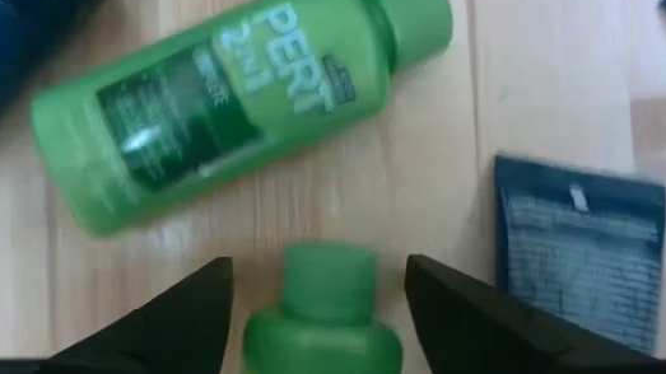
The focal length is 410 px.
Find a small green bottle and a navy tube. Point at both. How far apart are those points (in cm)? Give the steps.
Small green bottle: at (318, 333), depth: about 8.6 cm
Navy tube: at (580, 243), depth: about 10.3 cm
Offset across the image: about 6.9 cm
Depth offset = 10.3 - 8.6 = 1.7 cm
Distance = sqrt(offset across the image^2 + depth offset^2) = sqrt(6.9^2 + 1.7^2) = 7.1 cm
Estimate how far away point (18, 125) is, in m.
0.117
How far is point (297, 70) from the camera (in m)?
0.090
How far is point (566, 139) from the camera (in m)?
0.114
